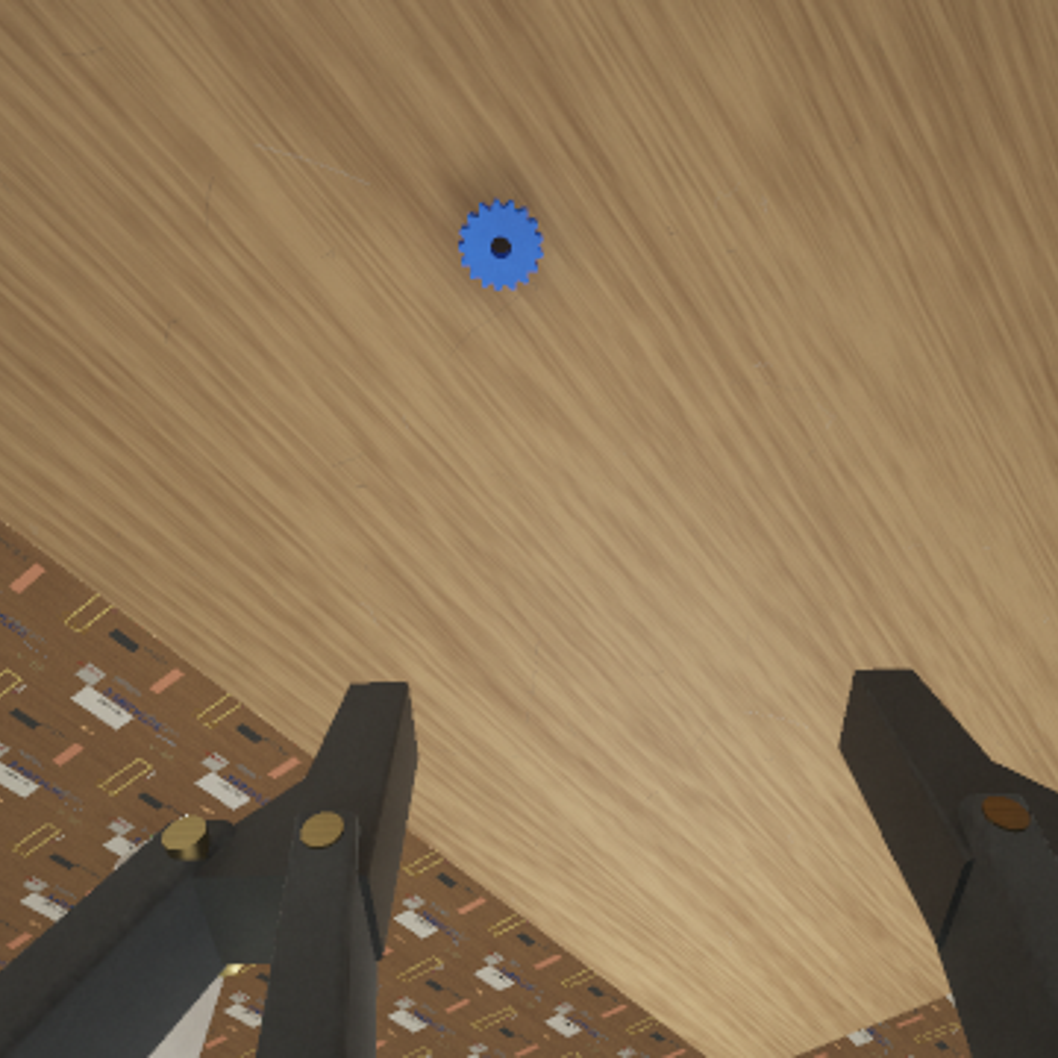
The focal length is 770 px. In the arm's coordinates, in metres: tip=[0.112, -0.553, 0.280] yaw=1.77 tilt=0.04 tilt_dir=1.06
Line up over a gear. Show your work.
Gear: pixel (495, 227)
Spot straight below the gripper: (546, 310)
Offset right in the image ≈ -0.019 m
Offset up in the image ≈ 0.036 m
Image right, in the arm's axes = (cos(yaw), sin(yaw)) = (cos(1.77), sin(1.77)) = (-0.198, 0.980)
Image up, in the arm's axes = (-sin(yaw), cos(yaw)) = (-0.980, -0.198)
Move = offset right · image right + offset up · image up = -0.019 · (-0.198, 0.980) + 0.036 · (-0.980, -0.198) = (-0.032, -0.026) m
Target = tip + move = (0.112, -0.553) + (-0.032, -0.026) = (0.080, -0.579) m
Length of the move = √((-0.032)² + (-0.026)²) = 0.041 m
Lined up before the move (within 0.02 m)? 0.041 ≥ 0.02, so no
